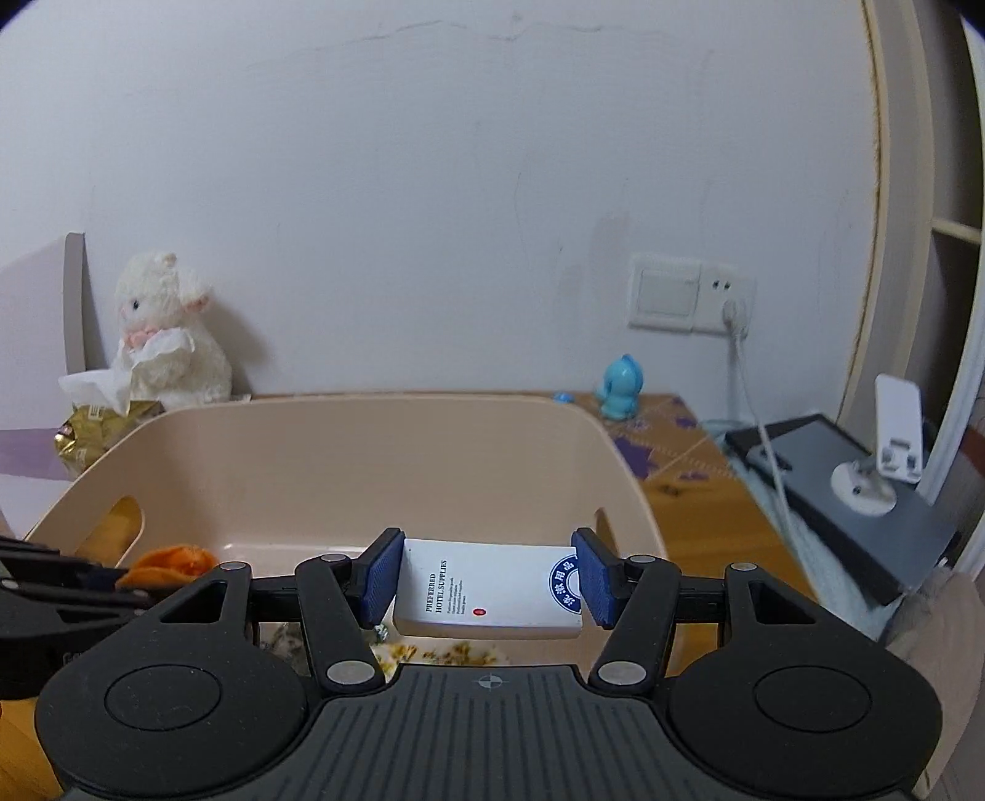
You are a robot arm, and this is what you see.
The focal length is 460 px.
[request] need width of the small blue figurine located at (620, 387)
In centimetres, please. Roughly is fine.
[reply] My estimate is 4 centimetres.
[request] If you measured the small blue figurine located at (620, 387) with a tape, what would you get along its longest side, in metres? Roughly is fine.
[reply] Around 0.07 metres long.
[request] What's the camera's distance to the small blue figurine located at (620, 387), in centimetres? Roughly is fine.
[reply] It's 48 centimetres away.
